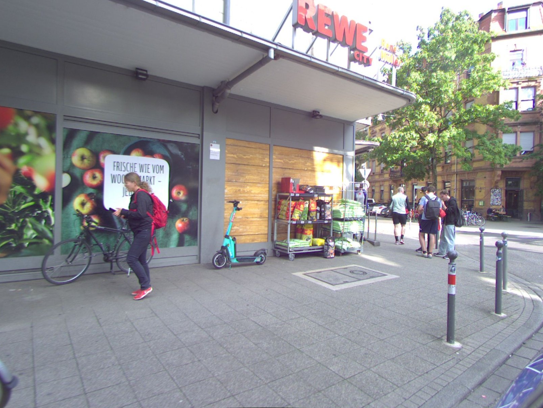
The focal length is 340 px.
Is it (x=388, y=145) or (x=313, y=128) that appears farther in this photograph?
(x=388, y=145)

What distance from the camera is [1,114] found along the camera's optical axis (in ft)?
15.7

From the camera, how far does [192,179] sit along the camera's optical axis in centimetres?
649

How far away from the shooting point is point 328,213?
783 centimetres

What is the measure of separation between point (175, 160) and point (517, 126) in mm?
32050

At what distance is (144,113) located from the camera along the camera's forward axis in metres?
5.97

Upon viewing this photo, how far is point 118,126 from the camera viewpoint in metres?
5.73

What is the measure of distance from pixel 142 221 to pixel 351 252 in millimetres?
5554

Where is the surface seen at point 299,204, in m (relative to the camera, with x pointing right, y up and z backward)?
(0.61, -0.01, -7.36)

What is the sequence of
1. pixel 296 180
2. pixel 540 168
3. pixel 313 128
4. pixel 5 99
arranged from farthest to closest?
pixel 540 168
pixel 313 128
pixel 296 180
pixel 5 99

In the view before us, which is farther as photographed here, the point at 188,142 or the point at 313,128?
the point at 313,128

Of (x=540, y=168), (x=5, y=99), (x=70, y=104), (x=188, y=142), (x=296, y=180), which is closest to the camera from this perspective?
(x=5, y=99)

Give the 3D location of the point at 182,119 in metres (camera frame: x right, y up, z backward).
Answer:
(-1.69, 1.54, -6.36)

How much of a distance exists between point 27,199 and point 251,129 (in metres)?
4.22

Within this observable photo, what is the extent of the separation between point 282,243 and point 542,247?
30.4 feet

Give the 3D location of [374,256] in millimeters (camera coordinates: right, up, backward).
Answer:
(2468, -1193, -8100)

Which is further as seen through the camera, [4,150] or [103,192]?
[103,192]

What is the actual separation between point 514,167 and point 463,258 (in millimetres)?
25812

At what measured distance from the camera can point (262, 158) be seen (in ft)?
24.6

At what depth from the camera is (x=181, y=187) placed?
643 cm

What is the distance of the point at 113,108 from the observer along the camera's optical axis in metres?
5.69

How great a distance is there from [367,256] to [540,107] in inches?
1156

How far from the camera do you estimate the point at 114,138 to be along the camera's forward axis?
18.6 feet
